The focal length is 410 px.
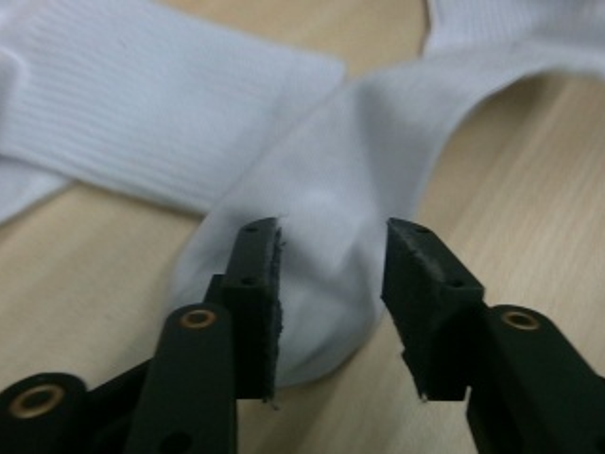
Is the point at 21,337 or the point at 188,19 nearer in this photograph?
the point at 21,337

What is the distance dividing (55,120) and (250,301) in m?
0.110

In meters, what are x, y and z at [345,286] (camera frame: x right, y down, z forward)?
(0.011, 0.015, 0.105)

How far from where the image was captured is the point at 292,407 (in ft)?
0.368

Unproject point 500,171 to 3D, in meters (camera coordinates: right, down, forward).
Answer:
(0.071, -0.020, 0.149)

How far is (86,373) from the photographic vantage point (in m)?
0.111

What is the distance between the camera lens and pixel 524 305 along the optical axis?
130 mm

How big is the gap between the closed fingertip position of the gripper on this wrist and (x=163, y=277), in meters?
0.050

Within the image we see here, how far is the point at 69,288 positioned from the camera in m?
0.120

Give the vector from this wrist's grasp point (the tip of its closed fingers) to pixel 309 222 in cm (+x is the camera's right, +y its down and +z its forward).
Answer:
(-0.6, -0.9, 0.1)

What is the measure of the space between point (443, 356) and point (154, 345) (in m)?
0.080

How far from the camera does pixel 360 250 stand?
0.367 feet

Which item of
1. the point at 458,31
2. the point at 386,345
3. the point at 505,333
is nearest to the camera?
the point at 505,333

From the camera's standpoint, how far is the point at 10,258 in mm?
121

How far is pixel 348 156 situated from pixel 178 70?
0.247ft

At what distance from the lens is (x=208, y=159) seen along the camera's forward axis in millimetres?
138

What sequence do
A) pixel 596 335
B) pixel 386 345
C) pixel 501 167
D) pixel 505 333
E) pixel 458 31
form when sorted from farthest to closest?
pixel 458 31
pixel 501 167
pixel 596 335
pixel 386 345
pixel 505 333

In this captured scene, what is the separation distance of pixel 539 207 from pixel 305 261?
9.2 cm

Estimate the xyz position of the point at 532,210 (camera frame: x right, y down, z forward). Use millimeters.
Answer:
(80, -6, 144)

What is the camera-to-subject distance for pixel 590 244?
141 mm

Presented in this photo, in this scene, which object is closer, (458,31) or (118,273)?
(118,273)

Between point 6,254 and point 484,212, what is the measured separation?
15.4cm

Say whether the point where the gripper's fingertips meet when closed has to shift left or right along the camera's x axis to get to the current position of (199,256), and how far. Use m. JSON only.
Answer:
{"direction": "left", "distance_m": 0.035}

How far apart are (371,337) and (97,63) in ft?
0.444

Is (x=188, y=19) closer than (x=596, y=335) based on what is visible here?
No

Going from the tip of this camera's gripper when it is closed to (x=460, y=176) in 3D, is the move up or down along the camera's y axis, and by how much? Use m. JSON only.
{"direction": "up", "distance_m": 0.025}

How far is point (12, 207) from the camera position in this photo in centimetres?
12.6
